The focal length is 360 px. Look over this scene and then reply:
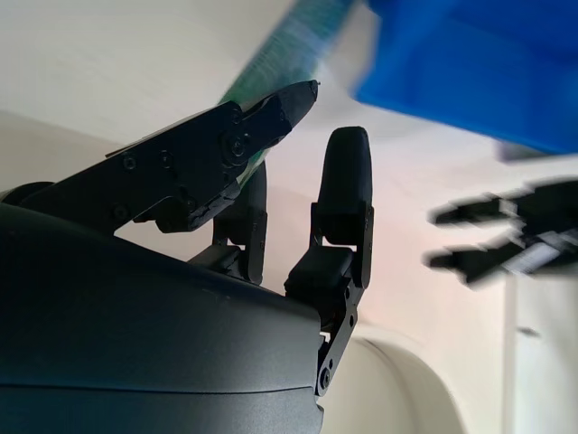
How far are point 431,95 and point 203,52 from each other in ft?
0.61

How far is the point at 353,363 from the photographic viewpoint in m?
0.94

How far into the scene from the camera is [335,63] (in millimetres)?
292

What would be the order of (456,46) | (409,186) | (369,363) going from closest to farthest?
1. (456,46)
2. (409,186)
3. (369,363)

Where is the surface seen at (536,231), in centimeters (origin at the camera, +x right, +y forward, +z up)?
(19.0, 27.7, -1.0)

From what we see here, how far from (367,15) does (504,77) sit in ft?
0.34

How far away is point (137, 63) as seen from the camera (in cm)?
31.4

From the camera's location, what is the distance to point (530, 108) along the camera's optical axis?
0.24 m

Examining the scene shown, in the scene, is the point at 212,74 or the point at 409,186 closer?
the point at 212,74

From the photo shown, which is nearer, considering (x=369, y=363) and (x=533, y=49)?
(x=533, y=49)

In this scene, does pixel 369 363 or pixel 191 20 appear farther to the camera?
pixel 369 363

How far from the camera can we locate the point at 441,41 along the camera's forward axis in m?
0.23

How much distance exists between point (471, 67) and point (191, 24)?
0.661 feet

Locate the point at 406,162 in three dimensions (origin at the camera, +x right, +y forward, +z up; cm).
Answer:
(14.2, 45.7, 7.2)

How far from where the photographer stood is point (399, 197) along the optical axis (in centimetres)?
59.6

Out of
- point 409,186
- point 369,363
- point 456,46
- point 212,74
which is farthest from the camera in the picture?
point 369,363

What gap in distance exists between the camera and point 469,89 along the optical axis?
0.23 m

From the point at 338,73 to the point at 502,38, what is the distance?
0.404ft

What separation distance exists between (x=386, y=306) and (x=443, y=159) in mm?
510

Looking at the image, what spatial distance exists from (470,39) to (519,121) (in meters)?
0.07

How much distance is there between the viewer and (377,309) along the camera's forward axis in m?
0.85

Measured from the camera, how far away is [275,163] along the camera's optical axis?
21.19 inches

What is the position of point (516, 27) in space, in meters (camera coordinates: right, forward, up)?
(0.151, 0.242, 0.131)
